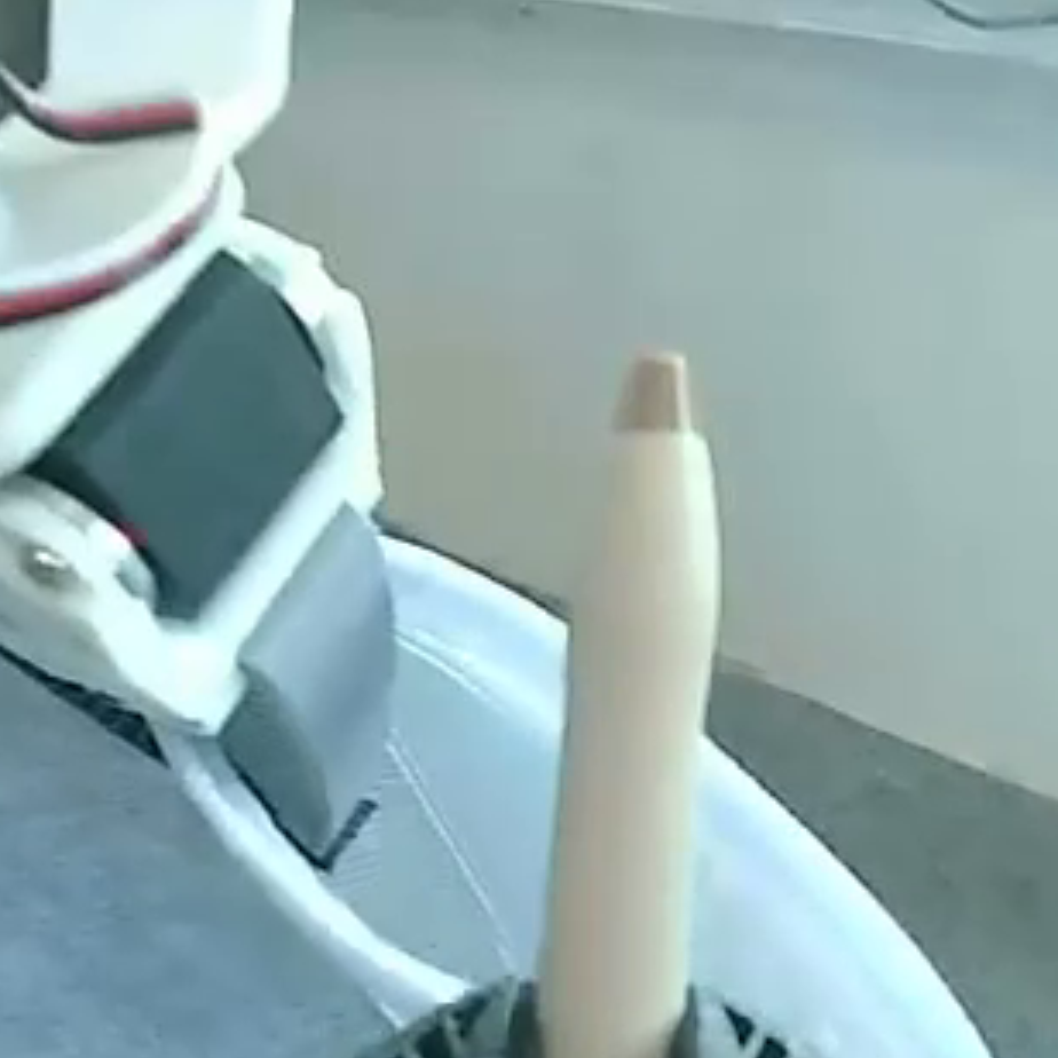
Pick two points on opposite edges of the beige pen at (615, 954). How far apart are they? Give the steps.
True span ~ 1.2 cm
Edge pixels: (544, 948), (687, 961)
Span in the image = sqrt((687 - 544)**2 + (961 - 948)**2) = 144 px
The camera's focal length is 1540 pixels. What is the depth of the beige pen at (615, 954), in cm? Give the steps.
Distance = focal length * true span / span in the image = 1540 * 1.2 / 144 = 12.8 cm
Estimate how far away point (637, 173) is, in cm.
60.9
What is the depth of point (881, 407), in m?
0.575
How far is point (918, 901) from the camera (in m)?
0.506
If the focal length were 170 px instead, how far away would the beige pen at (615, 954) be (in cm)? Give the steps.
Distance = focal length * true span / span in the image = 170 * 1.2 / 144 = 1.4 cm
